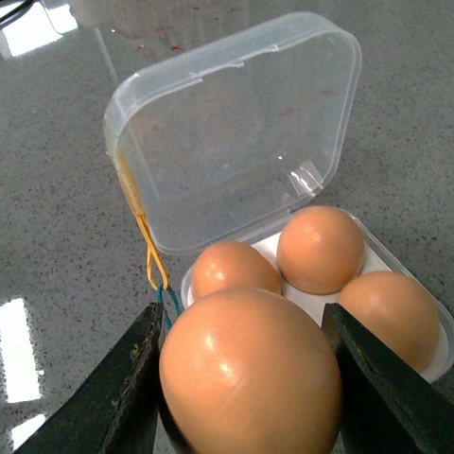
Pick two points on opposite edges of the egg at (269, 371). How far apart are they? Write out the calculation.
Physical span ≈ 3.8 cm
Edge pixels: (160, 371), (339, 371)
Apparent span = 339 − 160 = 179 px
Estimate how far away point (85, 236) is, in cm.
28.0
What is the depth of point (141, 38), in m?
0.51
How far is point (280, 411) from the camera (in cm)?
6.8
